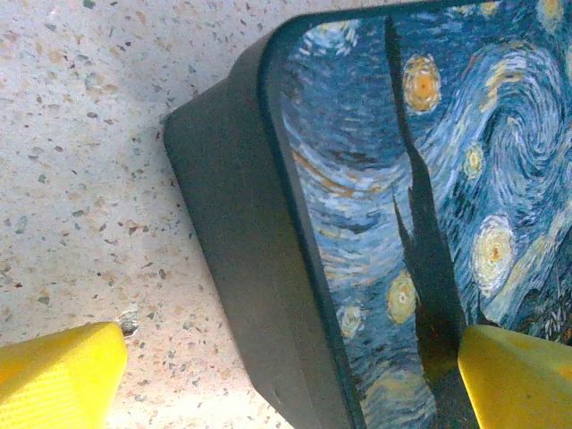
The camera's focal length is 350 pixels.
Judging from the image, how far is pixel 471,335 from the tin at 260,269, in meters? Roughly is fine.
About 0.06 meters.

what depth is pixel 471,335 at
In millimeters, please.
It's about 87 millimeters away.

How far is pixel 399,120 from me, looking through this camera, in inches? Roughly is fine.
Roughly 3 inches from the viewpoint.

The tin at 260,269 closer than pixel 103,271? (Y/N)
Y

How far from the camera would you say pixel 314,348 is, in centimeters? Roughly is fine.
Close to 7 centimeters.

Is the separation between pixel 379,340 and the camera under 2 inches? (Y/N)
N

